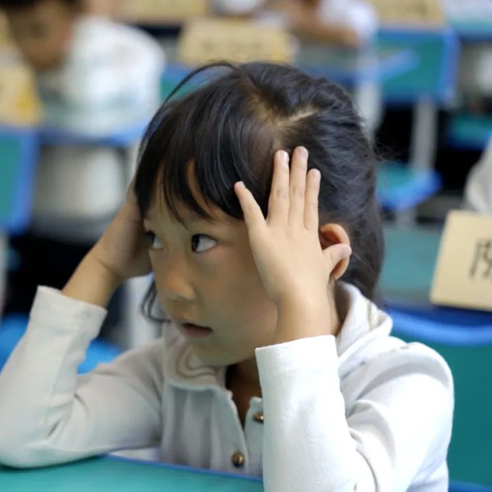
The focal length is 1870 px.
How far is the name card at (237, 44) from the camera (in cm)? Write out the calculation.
Opposite edges: (177, 44), (296, 41)
Real size ≈ 33.9 cm
Apparent size = √((296 - 177)² + (44 - 41)²) = 119 px
Depth = focal length · real size / apparent size = 1870 · 33.9 / 119 = 532.7 cm
